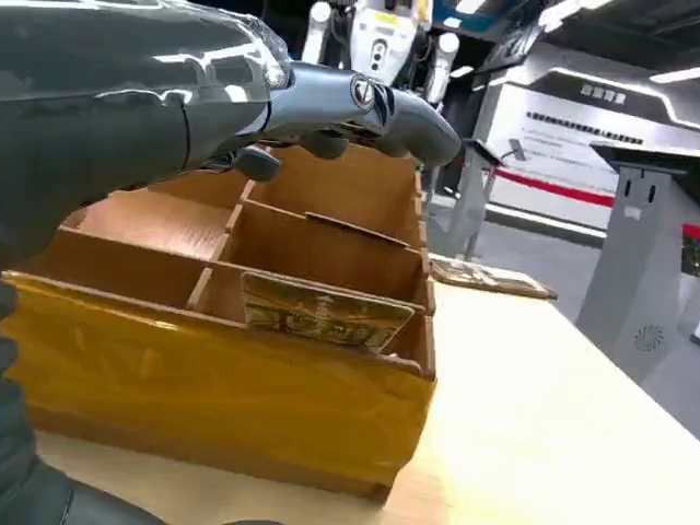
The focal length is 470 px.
| depth diff point x=657, y=273 - point x=360, y=395 (inches) | 42.2 |
| distance from camera to point x=370, y=388 (inches) | 7.3 |
| viewer distance to point x=232, y=365 (inches) | 7.2 |
| camera-to-point x=153, y=357 distance (inches) | 7.2 |
| farthest of point x=337, y=209 and point x=368, y=45 | point x=368, y=45 |
| point x=337, y=209 to point x=657, y=273 straight line (inches) | 49.4 |
